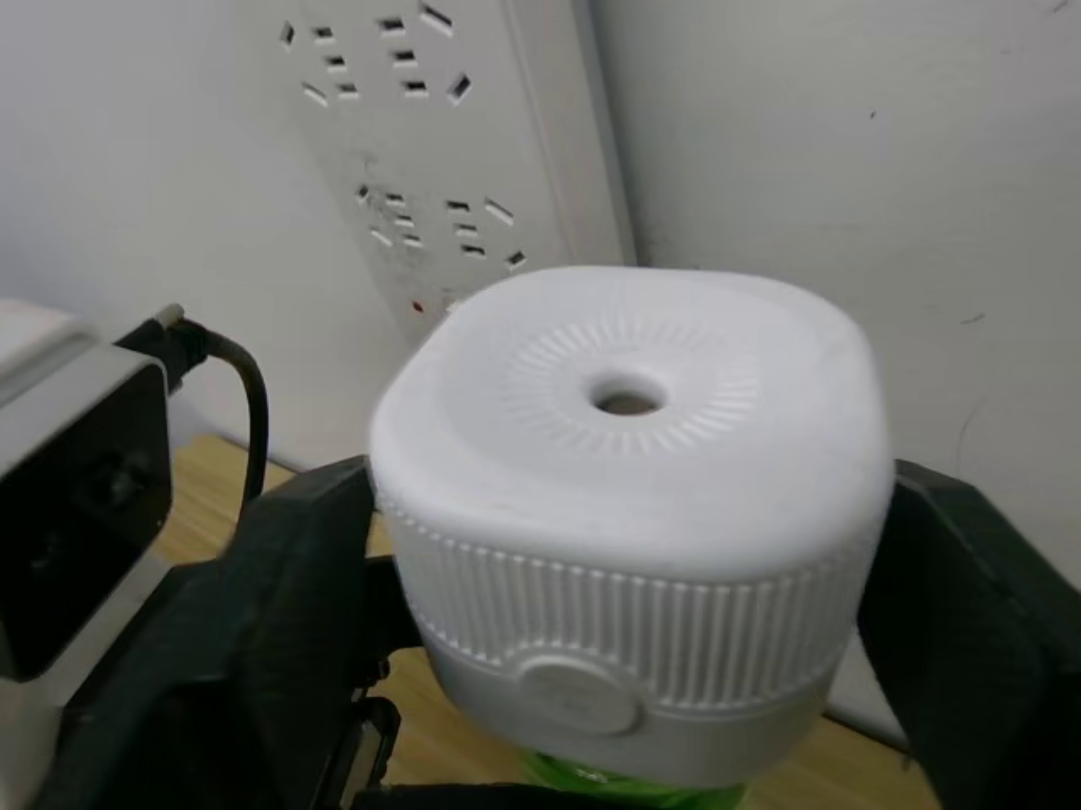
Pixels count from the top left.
The mosquito repellent heater at (635, 505) is approximately fifty-four millimetres in width.
